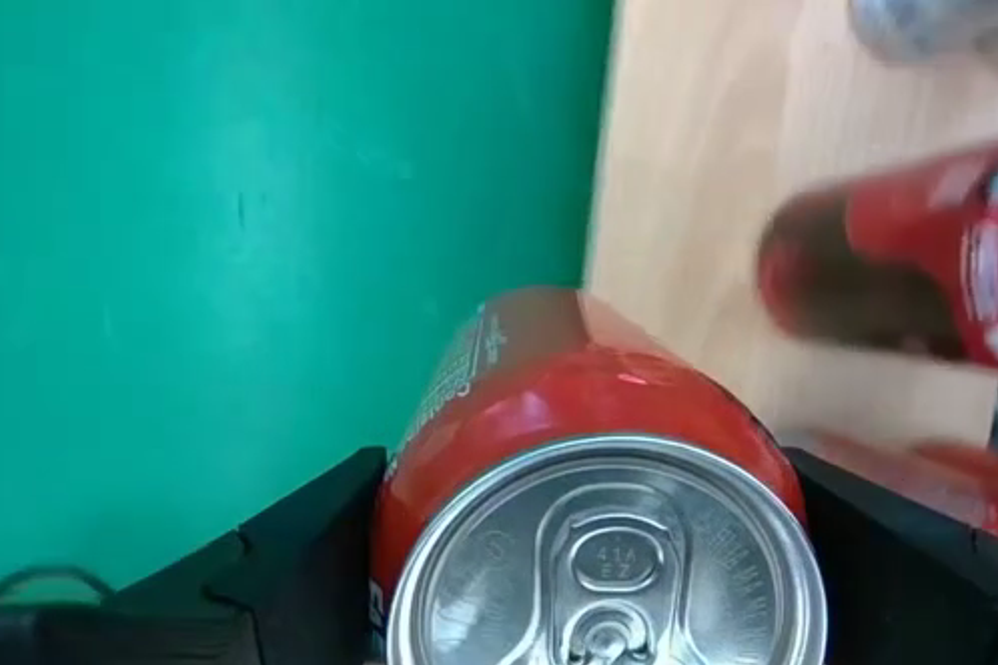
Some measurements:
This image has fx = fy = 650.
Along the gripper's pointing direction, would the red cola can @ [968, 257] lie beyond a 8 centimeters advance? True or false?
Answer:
false
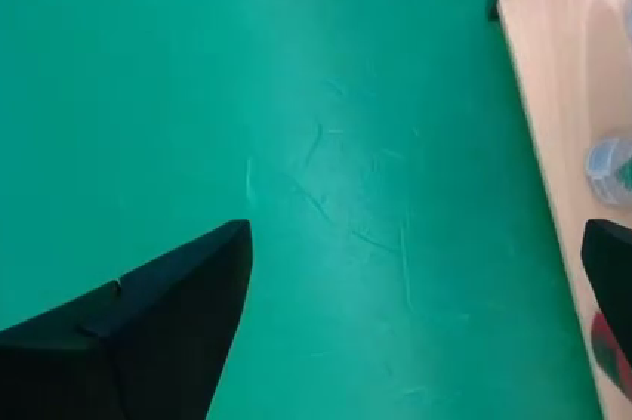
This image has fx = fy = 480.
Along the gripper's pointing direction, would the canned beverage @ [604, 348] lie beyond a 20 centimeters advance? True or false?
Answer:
false
